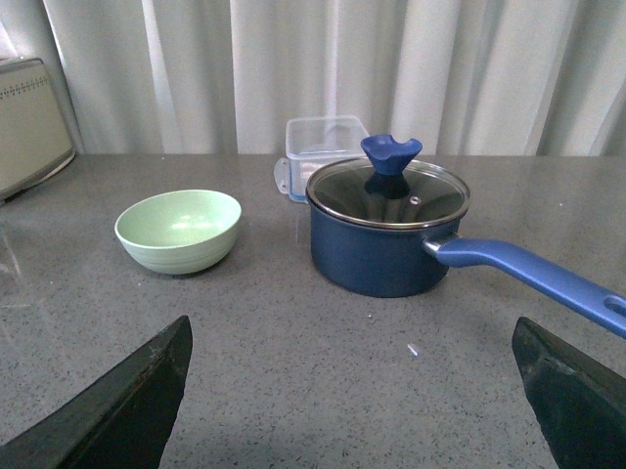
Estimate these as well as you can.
- Is the green bowl at (179, 232) on the gripper's right or left side?
- Left.
- How far to go forward till I'm level with the green bowl at (179, 232) in cm?
- 35.1 centimetres.
